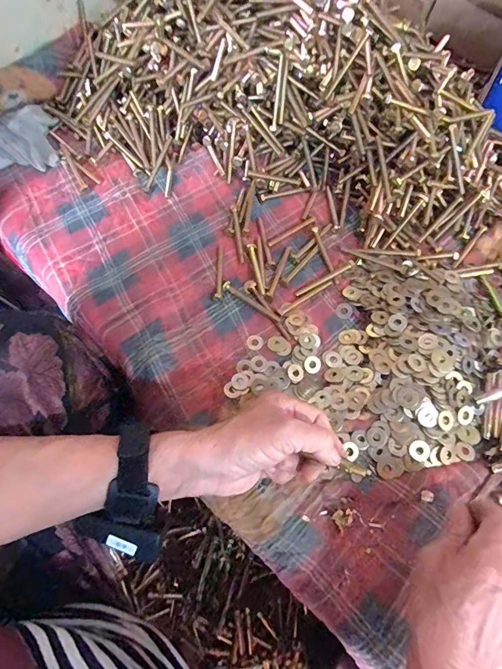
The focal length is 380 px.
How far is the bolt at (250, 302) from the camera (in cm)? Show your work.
Opposite edges: (223, 284), (281, 320)
Real size ≈ 8.3 cm
Size in the image = √((281 - 223)² + (320 - 284)²) = 68 px
Distance = focal length · real size / size in the image = 380 · 8.3 / 68 = 46.4 cm
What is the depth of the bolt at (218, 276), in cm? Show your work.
Opposite edges: (219, 245), (217, 300)
Real size ≈ 6.9 cm
Size in the image = √((219 - 217)² + (300 - 245)²) = 55 px
Distance = focal length · real size / size in the image = 380 · 6.9 / 55 = 47.7 cm
